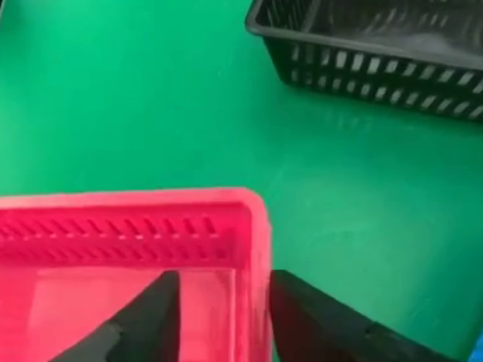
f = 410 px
the black basket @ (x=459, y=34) target offset from the fingertips: Right 12.7 cm, up 7.1 cm, forward 12.7 cm.
